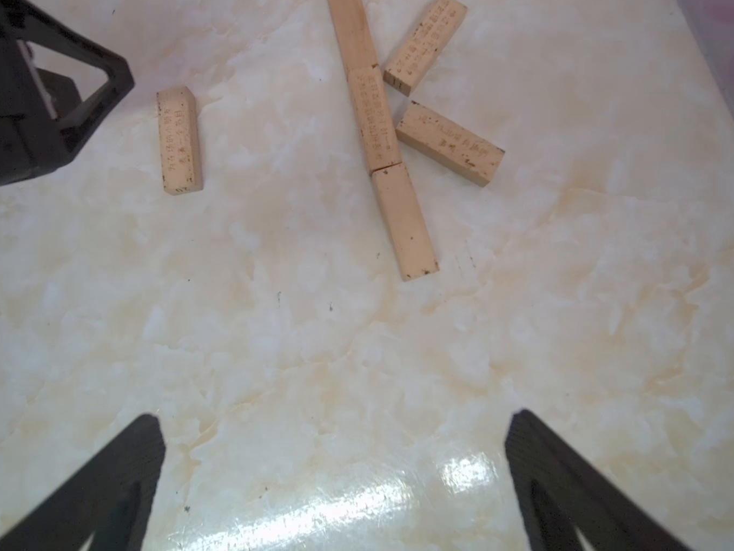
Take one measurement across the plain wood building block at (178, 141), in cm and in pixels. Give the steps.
Real span: about 7.9 cm
Endpoints: (174, 87), (183, 193)
Apparent span = sqrt((183 - 174)^2 + (193 - 87)^2) = 106 px
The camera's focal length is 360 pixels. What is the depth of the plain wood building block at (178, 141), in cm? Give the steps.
Distance from the camera = focal length * real span / apparent span = 360 * 7.9 / 106 = 26.8 cm
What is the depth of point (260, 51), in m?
0.30
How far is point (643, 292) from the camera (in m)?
0.25
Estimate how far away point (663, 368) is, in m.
0.24
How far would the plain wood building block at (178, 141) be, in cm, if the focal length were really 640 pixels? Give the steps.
Distance from the camera = focal length * real span / apparent span = 640 * 7.9 / 106 = 47.7 cm
